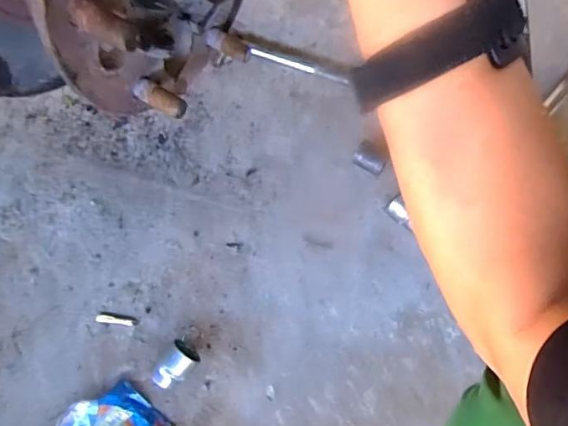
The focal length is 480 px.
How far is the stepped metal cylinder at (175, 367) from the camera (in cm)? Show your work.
Opposite edges: (190, 346), (160, 388)
Physical size ≈ 5.9 cm
Size in the image = √((190 - 160)² + (388 - 346)²) = 52 px
Depth = focal length × physical size / size in the image = 480 × 5.9 / 52 = 54.5 cm
